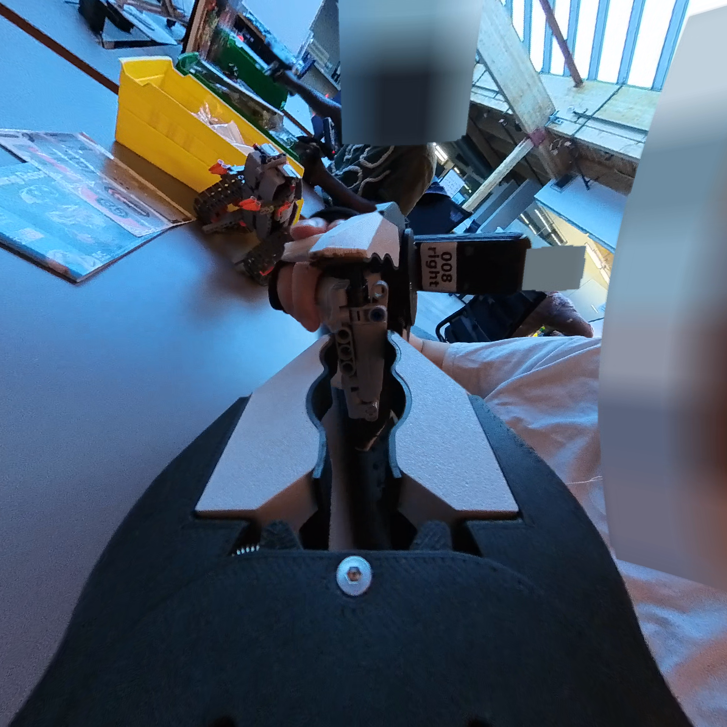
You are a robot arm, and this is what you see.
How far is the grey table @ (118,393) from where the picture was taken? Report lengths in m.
0.245 m
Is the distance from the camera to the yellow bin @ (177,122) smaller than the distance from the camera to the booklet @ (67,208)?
no
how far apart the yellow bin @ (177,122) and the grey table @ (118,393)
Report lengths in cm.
43.5 cm
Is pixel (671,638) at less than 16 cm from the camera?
no
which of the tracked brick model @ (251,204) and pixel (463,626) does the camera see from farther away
the tracked brick model @ (251,204)
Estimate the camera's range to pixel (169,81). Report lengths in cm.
54.8 cm
